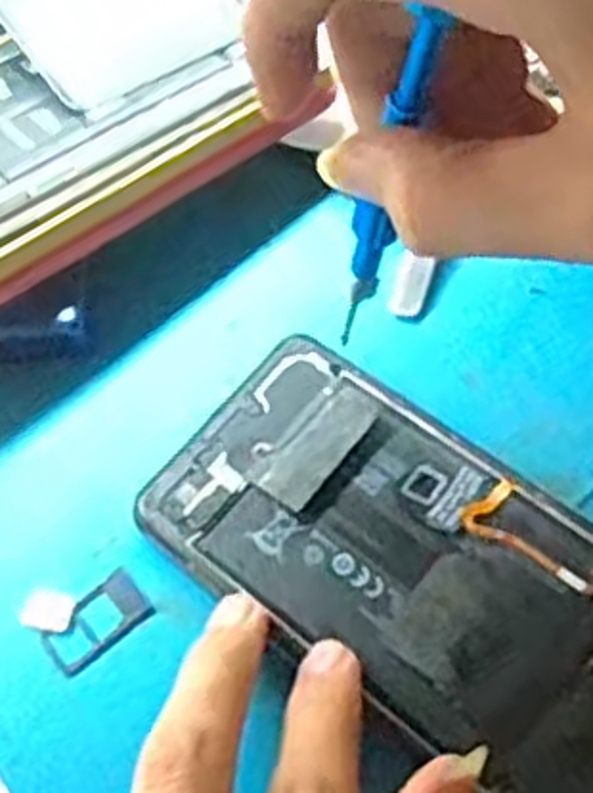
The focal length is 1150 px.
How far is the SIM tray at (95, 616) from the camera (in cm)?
29.7
